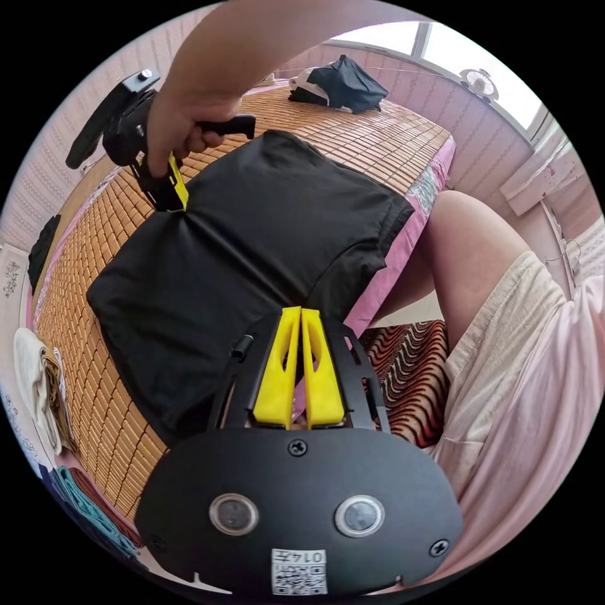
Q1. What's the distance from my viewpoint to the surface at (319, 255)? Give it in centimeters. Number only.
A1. 19.6

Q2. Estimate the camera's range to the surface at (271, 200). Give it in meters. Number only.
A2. 0.210

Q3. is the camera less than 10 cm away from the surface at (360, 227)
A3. no

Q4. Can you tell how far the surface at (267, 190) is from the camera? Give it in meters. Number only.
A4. 0.213

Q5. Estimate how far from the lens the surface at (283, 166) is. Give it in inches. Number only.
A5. 8.8

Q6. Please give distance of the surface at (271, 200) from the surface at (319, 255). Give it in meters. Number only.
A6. 0.105

